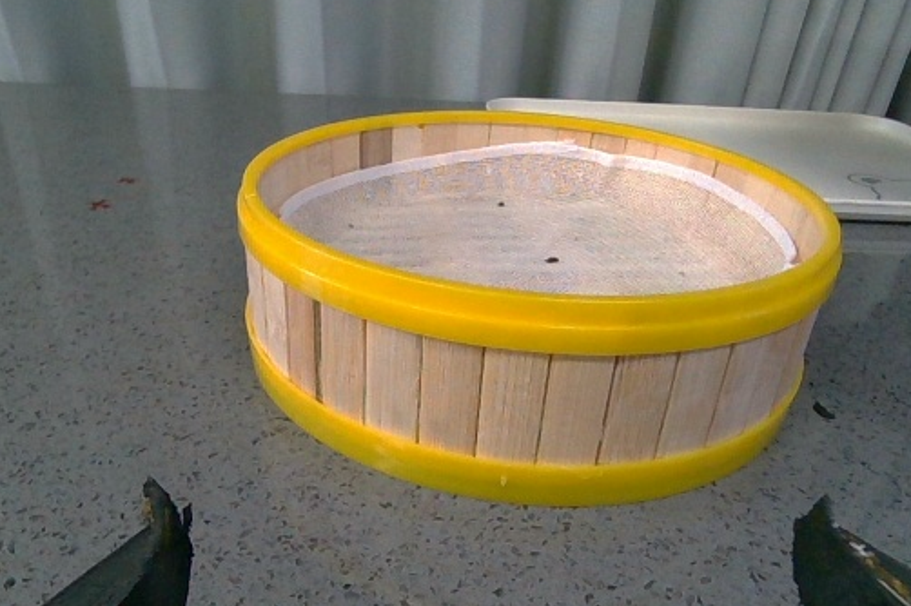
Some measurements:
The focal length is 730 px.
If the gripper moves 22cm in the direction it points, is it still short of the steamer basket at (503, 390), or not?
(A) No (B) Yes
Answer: (A)
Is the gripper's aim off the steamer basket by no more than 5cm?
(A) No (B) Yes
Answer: (B)
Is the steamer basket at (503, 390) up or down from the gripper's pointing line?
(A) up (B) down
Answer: (B)
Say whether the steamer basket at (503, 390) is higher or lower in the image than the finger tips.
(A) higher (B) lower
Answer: (A)
